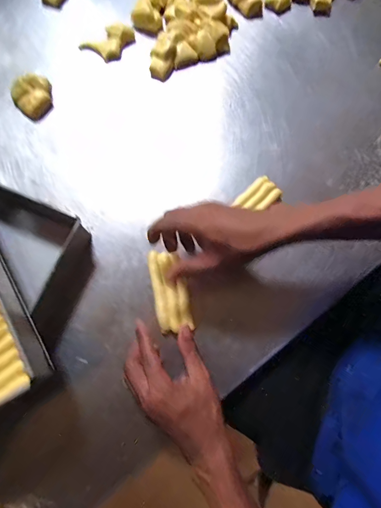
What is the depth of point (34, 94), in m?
0.476
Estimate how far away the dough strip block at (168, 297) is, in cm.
40.7
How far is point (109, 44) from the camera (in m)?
0.522
